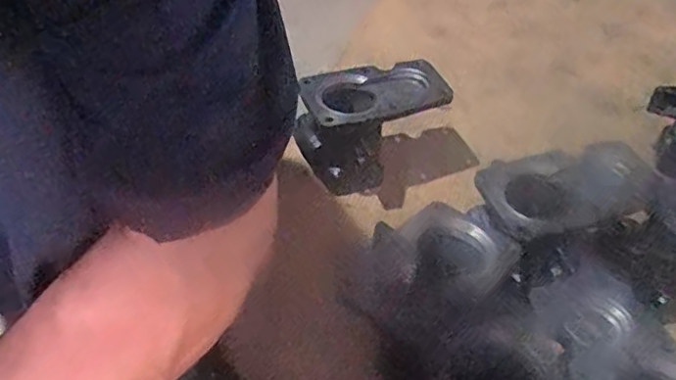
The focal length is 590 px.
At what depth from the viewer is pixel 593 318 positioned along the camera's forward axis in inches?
21.74

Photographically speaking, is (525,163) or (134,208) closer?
(134,208)

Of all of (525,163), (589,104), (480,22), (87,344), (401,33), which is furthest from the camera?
(401,33)

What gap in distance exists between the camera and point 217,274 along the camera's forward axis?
0.28m

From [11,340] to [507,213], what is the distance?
510mm

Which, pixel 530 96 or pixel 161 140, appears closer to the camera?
pixel 161 140

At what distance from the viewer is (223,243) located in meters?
0.28

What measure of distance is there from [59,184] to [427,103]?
22.90 inches

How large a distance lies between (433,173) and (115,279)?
621 mm

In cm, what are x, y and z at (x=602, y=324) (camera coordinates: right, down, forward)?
(24.3, 12.4, 54.7)

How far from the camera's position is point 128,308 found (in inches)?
10.12

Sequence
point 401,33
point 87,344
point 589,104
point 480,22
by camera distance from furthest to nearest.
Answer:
point 401,33
point 480,22
point 589,104
point 87,344

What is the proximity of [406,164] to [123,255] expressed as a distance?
61.9cm

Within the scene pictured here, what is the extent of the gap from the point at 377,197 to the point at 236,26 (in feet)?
1.93

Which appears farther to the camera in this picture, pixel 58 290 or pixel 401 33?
pixel 401 33

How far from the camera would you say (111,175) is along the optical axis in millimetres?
259

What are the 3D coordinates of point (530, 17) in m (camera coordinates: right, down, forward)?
(0.360, -0.324, 1.111)

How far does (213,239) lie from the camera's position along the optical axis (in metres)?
0.27

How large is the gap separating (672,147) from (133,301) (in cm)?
77.5

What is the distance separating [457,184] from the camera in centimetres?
81.3

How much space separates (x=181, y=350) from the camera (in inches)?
10.46

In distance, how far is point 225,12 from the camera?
23.2 cm

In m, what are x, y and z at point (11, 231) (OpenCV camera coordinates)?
(-0.142, 0.018, 0.259)
